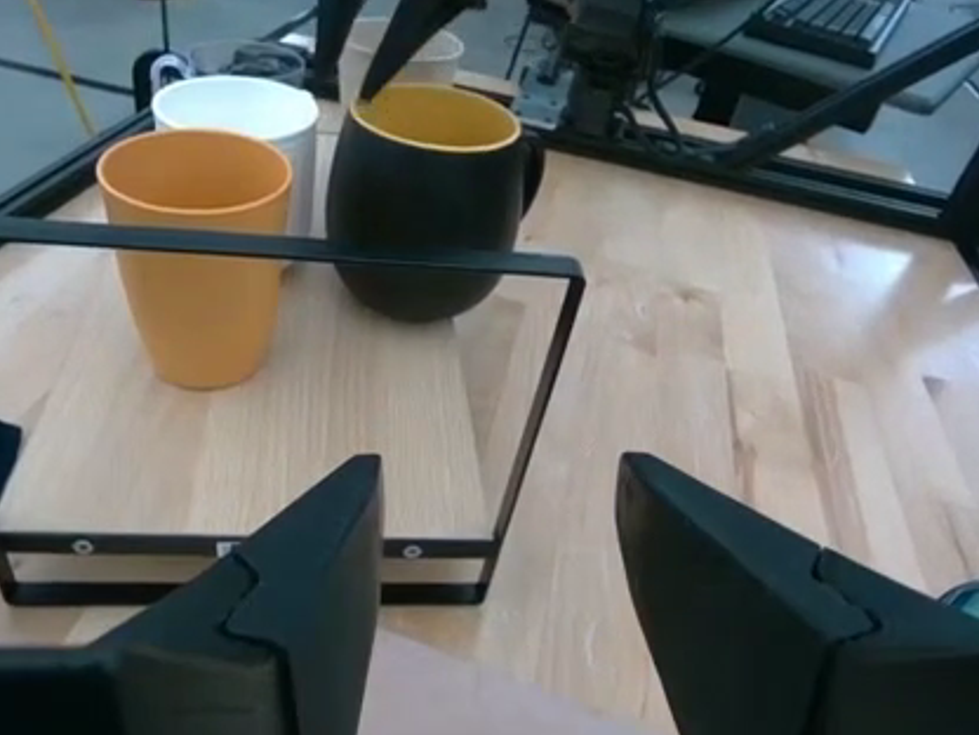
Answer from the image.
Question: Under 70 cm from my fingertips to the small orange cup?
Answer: yes

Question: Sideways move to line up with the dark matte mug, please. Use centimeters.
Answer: left 1.0 cm

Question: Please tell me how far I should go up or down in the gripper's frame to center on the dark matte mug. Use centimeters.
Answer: up 1.5 cm

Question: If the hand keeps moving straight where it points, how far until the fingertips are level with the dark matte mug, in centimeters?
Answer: 26.8 cm

